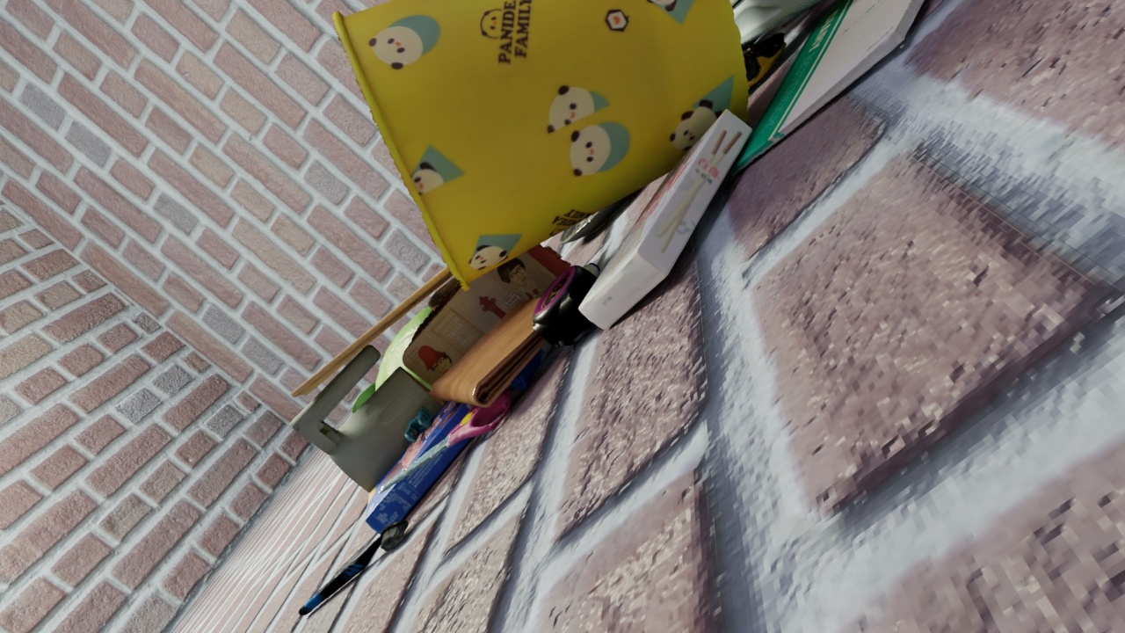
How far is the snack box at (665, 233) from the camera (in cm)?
54.7
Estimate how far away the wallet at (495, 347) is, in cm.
64.8
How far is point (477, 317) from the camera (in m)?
0.739
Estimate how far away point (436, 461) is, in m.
0.679
